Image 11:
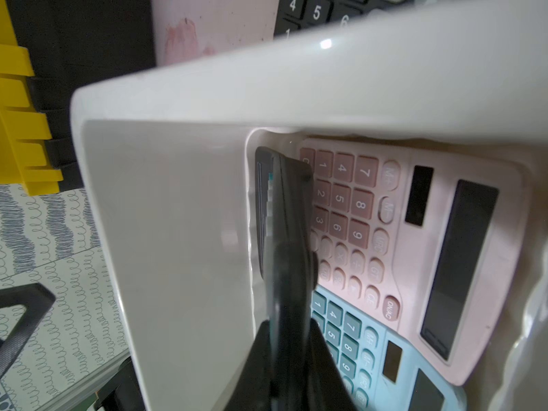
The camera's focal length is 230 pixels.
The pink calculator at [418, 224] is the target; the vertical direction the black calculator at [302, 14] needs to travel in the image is down.
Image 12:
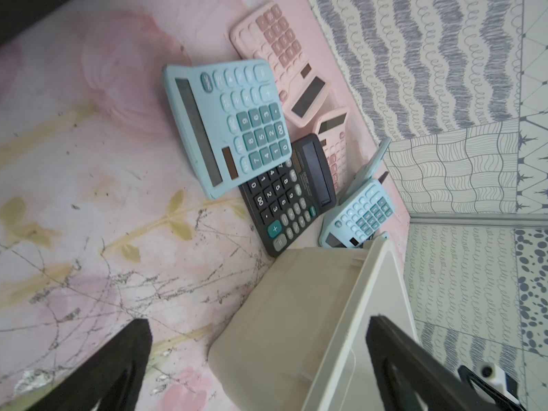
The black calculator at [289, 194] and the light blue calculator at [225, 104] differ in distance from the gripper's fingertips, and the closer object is the light blue calculator.
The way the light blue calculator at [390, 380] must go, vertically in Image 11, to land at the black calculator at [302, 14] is up.
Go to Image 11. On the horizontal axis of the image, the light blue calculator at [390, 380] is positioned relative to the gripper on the right.
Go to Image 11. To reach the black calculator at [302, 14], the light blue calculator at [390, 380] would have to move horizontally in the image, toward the left.
